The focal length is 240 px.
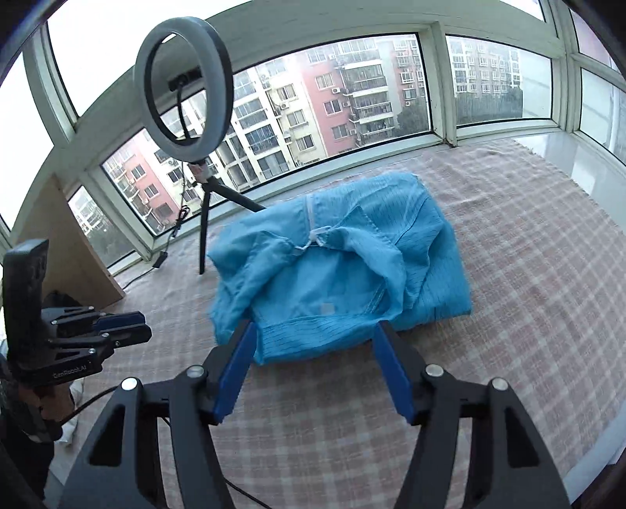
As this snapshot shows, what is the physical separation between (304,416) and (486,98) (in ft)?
3.139

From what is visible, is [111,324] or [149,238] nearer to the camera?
[111,324]

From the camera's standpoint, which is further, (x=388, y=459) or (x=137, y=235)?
(x=137, y=235)

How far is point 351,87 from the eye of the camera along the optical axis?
464 mm

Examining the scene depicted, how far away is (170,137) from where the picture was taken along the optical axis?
332 millimetres

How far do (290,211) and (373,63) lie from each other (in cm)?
44.7

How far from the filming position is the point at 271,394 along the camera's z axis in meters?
0.259

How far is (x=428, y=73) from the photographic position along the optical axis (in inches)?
16.84

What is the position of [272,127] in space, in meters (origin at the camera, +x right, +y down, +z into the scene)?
(-0.095, -0.313, 0.502)

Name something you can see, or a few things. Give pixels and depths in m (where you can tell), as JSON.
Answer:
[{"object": "checked cloth", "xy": [528, 274]}, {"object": "jacket", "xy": [344, 270], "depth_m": 0.287}, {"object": "wooden board", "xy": [67, 251]}]

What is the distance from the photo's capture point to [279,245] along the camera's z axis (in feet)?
1.024

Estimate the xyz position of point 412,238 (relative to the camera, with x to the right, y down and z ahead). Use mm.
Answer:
(119, -25, 267)

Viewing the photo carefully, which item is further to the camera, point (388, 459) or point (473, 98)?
point (473, 98)

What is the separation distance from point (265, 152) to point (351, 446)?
23.39 inches

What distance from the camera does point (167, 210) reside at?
1.878 feet

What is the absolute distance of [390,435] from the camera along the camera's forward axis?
0.191 m

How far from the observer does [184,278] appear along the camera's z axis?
45.7cm

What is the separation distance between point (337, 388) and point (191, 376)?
8.59 inches
